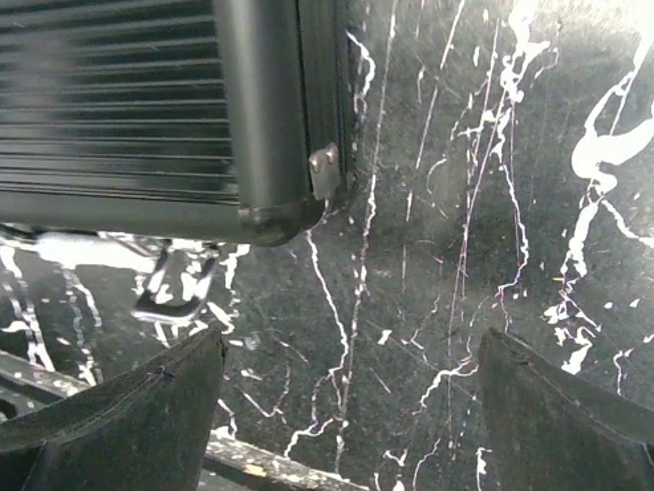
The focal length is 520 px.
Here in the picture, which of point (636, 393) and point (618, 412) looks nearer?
point (618, 412)

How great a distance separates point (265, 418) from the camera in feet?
0.868

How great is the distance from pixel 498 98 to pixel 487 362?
0.293 ft

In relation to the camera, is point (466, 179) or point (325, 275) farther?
point (325, 275)

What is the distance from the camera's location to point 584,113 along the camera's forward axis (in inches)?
6.38

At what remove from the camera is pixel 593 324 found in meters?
0.182

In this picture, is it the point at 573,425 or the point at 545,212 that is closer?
the point at 573,425

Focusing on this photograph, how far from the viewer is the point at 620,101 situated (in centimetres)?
15.7

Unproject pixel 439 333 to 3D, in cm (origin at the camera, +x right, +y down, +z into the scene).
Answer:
(4.6, 3.6, 20.8)

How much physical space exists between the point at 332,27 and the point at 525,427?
129mm

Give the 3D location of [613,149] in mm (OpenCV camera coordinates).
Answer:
(91, -31, 162)

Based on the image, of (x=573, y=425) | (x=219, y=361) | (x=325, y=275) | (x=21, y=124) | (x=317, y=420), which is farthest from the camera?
(x=317, y=420)

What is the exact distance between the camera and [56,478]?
0.219ft

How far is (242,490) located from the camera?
0.299m

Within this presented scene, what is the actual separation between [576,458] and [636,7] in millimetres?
134

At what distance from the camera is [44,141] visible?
0.560ft

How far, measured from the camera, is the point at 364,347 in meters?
0.225

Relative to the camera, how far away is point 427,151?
187mm

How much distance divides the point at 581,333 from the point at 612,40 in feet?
0.325

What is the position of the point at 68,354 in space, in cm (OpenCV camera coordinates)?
(-15.4, 6.5, 31.2)

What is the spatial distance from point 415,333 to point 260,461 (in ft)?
0.451

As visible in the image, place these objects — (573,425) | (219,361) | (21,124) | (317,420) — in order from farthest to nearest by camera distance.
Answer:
(317,420) → (21,124) → (219,361) → (573,425)

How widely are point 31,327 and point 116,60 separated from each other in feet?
0.752
